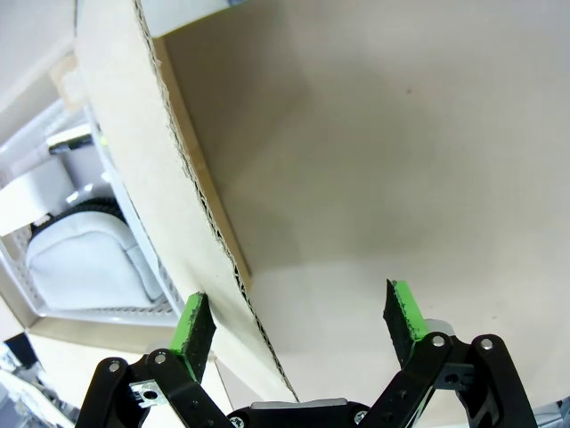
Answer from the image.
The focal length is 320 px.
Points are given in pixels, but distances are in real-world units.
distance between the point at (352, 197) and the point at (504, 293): 19.6 cm
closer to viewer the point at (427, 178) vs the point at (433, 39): The point at (433, 39)
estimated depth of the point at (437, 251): 27.5 cm
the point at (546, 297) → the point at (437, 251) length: 15.8 cm
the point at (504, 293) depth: 27.9 cm
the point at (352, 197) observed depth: 27.0 cm
